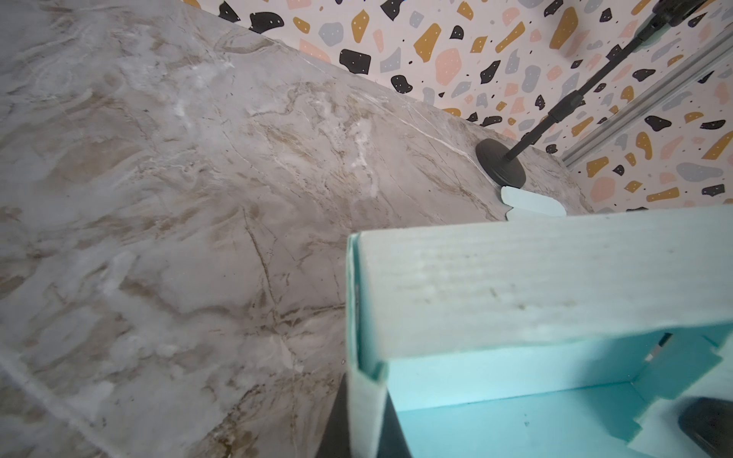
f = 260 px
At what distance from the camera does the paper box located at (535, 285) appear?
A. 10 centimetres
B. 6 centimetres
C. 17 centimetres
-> B. 6 centimetres
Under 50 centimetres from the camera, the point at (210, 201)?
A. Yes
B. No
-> A. Yes
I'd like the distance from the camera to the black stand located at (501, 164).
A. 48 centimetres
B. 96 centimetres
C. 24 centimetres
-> A. 48 centimetres
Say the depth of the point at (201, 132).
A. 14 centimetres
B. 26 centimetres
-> B. 26 centimetres
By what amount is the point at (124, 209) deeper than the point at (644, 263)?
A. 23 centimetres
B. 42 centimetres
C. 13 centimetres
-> C. 13 centimetres
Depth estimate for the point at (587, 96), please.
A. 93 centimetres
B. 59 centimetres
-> B. 59 centimetres
